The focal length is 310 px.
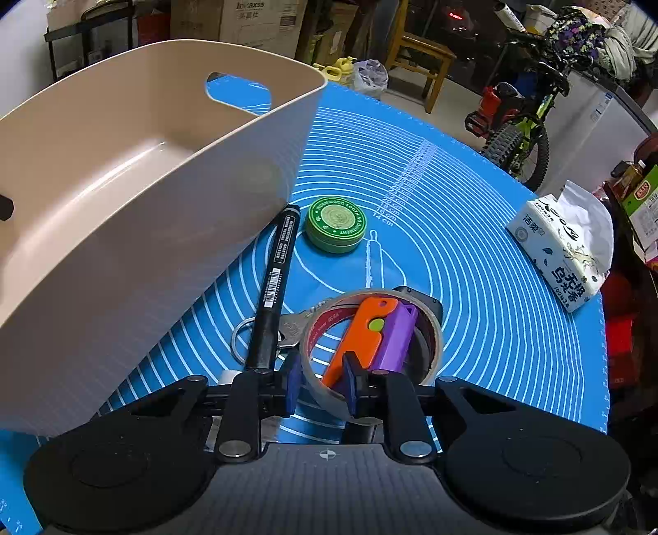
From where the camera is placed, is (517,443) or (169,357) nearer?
(517,443)

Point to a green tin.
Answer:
[336,224]

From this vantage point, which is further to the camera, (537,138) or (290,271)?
(537,138)

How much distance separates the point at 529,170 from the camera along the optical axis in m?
1.12

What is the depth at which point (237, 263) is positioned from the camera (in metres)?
0.22

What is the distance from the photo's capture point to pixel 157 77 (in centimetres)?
21.6

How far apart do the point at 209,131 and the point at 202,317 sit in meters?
0.19

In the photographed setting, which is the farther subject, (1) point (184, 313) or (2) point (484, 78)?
(2) point (484, 78)

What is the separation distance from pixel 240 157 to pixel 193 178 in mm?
31

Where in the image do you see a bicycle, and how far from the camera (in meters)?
[522, 119], 0.671 meters

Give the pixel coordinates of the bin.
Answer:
(123,197)

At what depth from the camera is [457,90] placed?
2.19 m

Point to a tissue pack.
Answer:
[564,251]

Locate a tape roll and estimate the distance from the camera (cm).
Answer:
(432, 329), 16.6 cm

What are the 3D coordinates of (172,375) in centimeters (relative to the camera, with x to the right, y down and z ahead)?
(-9.7, 5.4, 17.0)

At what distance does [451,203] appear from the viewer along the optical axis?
0.33m

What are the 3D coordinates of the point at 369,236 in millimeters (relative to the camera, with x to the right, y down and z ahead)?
(37, -47, 268)

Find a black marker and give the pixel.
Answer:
(275,283)

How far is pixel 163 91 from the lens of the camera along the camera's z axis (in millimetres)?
232

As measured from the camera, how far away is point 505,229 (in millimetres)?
333

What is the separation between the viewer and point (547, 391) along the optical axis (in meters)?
0.22

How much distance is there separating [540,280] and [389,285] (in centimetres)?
20.7

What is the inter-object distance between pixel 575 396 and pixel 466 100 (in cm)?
273.2
